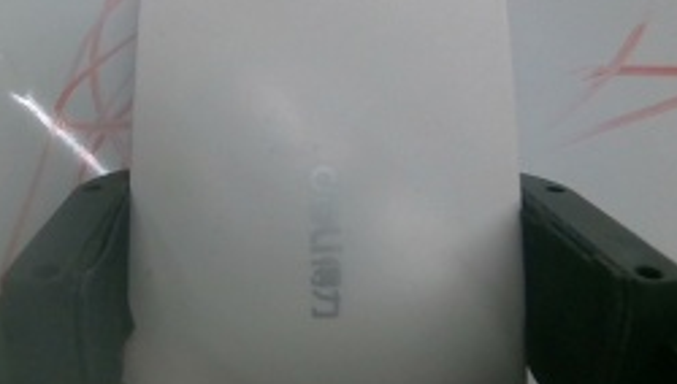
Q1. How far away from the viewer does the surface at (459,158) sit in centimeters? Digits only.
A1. 9.0

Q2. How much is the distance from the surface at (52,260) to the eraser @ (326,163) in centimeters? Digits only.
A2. 4.0

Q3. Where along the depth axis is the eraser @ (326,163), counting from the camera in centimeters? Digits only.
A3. 8.7

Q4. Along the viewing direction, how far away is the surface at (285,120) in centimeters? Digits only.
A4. 8.7

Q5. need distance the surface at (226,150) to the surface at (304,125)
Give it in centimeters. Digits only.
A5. 1.2

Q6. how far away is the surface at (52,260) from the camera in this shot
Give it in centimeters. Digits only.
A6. 6.9

